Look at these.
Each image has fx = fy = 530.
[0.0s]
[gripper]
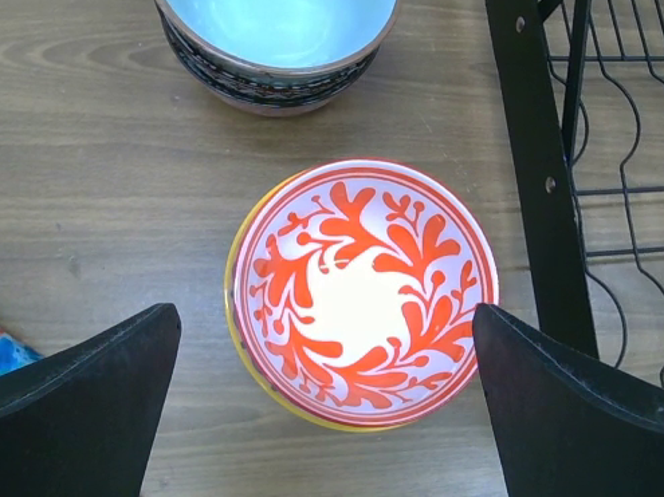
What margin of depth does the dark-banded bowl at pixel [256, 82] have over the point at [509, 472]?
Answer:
126mm
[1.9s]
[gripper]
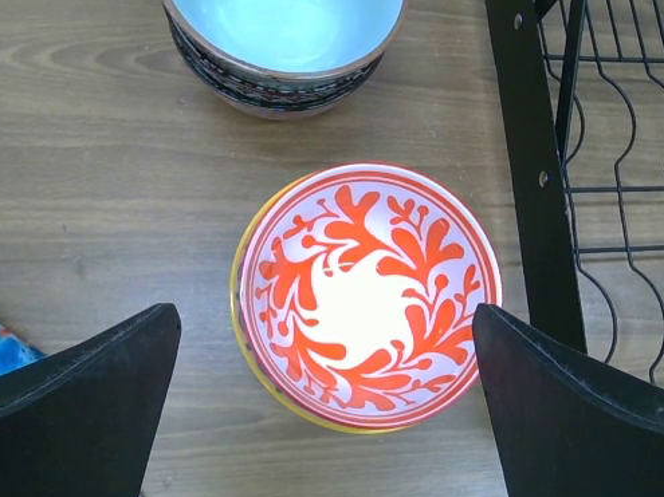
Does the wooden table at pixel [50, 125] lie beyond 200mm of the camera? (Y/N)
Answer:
Y
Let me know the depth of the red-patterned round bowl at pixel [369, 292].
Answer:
269mm
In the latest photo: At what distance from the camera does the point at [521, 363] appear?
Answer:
110mm
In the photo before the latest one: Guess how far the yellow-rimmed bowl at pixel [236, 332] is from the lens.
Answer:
223mm
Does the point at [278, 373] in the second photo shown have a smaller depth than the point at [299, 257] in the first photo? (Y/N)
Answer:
Y
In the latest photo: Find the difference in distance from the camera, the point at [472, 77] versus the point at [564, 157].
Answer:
77mm
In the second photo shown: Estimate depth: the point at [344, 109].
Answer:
332mm
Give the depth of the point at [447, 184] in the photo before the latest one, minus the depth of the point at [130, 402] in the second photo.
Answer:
206mm
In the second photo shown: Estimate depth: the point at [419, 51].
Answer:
347mm
